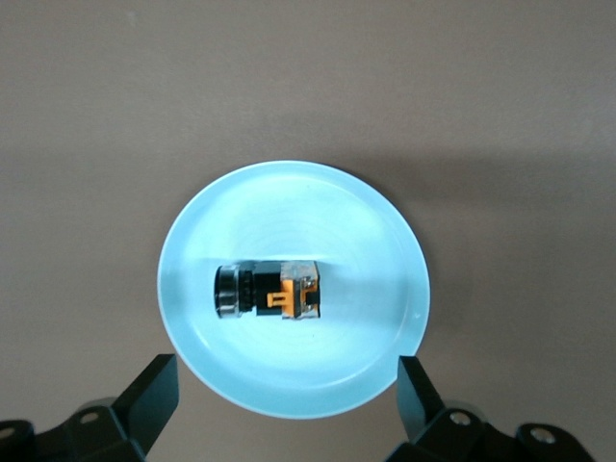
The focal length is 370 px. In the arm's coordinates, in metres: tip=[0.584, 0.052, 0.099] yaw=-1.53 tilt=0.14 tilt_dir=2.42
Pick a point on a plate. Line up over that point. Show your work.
Plate: at (385, 242)
Where the gripper would land: (305, 313)
Error right in the image: about 0.052 m
Error up in the image: about 0.040 m
Image right, in the arm's axes = (cos(yaw), sin(yaw)) = (cos(-1.53), sin(-1.53)) = (0.041, -0.999)
Image up, in the arm's axes = (-sin(yaw), cos(yaw)) = (0.999, 0.041)
Move = error right * image right + error up * image up = 0.052 * (0.041, -0.999) + 0.040 * (0.999, 0.041) = (0.042, -0.050) m
Target = tip + move = (0.584, 0.052) + (0.042, -0.050) = (0.626, 0.002) m
Length of the move = sqrt(0.042^2 + (-0.050)^2) = 0.065 m
Lined up before the move (within 0.02 m)? 0.065 >= 0.02, so no
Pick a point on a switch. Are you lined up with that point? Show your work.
Switch: at (268, 291)
Where the gripper would land: (305, 313)
Error right in the image: about -0.022 m
Error up in the image: about 0.015 m
Image right, in the arm's axes = (cos(yaw), sin(yaw)) = (cos(-1.53), sin(-1.53)) = (0.041, -0.999)
Image up, in the arm's axes = (-sin(yaw), cos(yaw)) = (0.999, 0.041)
Move = error right * image right + error up * image up = -0.022 * (0.041, -0.999) + 0.015 * (0.999, 0.041) = (0.014, 0.023) m
Target = tip + move = (0.584, 0.052) + (0.014, 0.023) = (0.598, 0.075) m
Length of the move = sqrt(0.014^2 + 0.023^2) = 0.027 m
Lined up (within 0.02 m)? 0.027 >= 0.02, so no
